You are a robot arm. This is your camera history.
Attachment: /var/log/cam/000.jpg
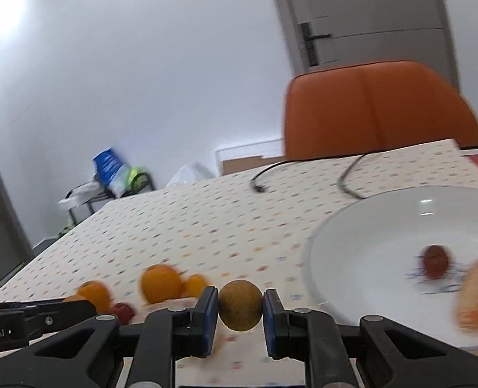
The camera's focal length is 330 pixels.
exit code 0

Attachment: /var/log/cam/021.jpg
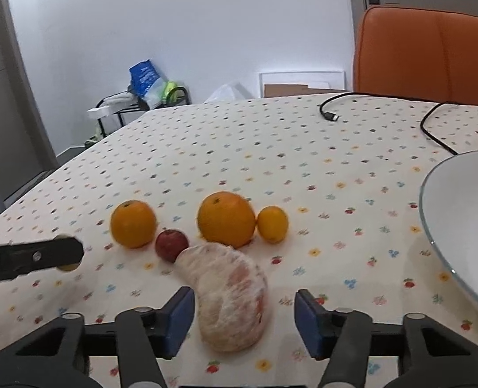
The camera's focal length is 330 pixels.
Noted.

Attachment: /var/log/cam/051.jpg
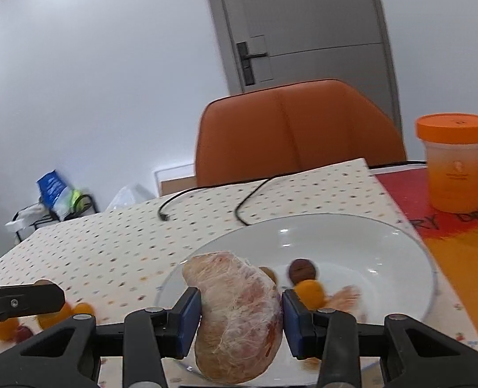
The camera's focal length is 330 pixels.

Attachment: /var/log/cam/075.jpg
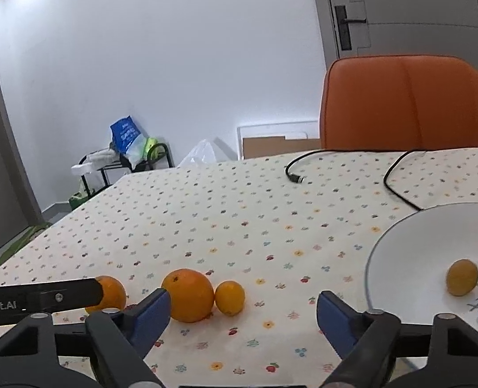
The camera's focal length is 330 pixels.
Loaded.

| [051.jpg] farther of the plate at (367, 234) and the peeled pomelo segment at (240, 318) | The plate. |
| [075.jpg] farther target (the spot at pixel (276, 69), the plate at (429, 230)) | The spot at pixel (276, 69). |
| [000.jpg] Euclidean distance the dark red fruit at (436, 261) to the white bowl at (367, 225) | 0.08 meters. |
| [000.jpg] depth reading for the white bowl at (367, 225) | 0.29 meters. |
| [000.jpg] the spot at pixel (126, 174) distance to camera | 2.04 meters. |
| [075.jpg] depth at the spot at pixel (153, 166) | 2.01 meters. |
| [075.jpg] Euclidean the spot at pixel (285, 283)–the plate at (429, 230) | 0.13 meters. |
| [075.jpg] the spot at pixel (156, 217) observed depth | 0.44 meters. |
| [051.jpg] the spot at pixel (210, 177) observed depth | 0.65 meters. |
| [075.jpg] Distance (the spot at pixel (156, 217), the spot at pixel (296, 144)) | 1.39 meters. |
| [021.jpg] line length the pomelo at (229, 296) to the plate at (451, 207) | 0.17 meters. |
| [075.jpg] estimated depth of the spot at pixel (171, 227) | 0.40 meters. |
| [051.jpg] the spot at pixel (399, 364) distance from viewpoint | 0.06 meters. |
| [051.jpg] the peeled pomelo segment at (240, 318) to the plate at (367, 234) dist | 0.20 meters. |
